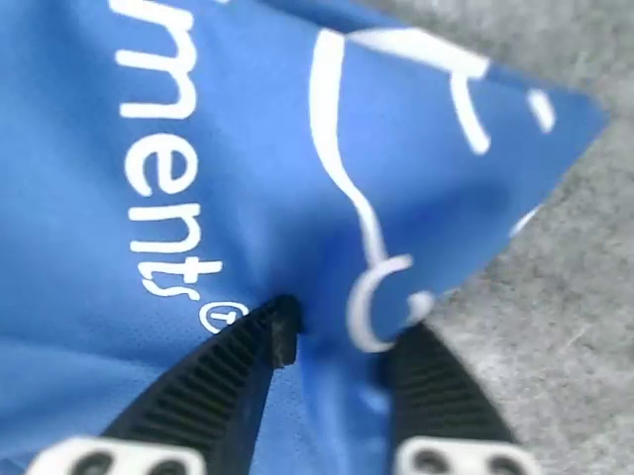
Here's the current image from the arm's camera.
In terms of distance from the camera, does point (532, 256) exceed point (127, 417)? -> Yes.
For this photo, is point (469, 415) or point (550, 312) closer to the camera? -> Point (469, 415).
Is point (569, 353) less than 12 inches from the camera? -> Yes.
